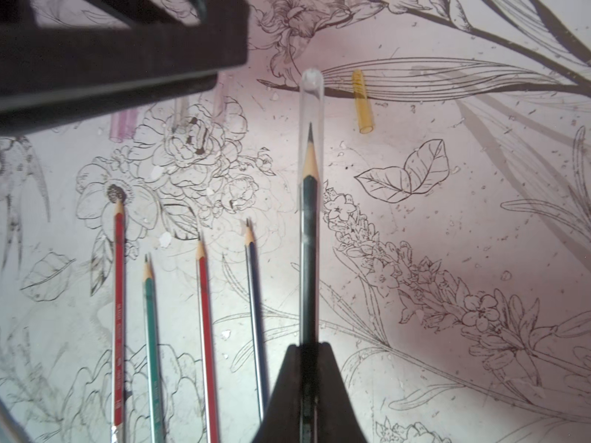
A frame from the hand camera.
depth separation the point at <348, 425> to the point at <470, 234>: 100 mm.
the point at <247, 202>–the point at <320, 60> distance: 126 mm.
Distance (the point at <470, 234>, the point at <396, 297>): 63 mm.
